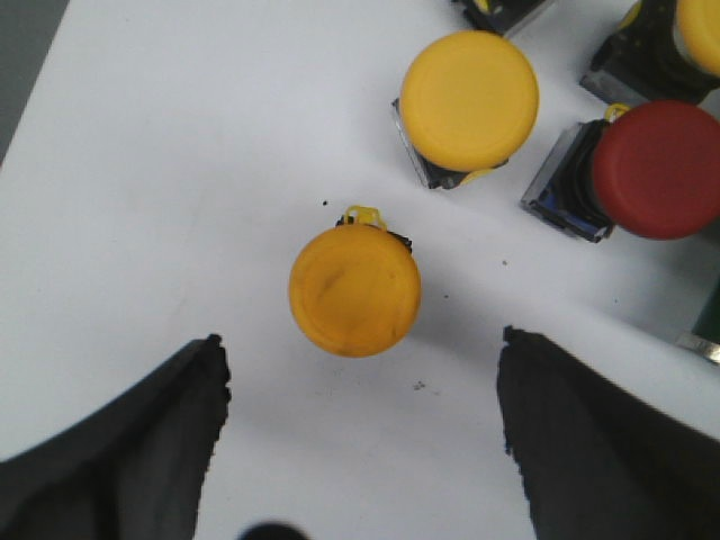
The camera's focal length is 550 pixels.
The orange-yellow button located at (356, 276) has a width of 0.04 meters.
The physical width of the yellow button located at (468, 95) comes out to 0.04 meters.
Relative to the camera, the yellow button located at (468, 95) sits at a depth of 0.15 meters.
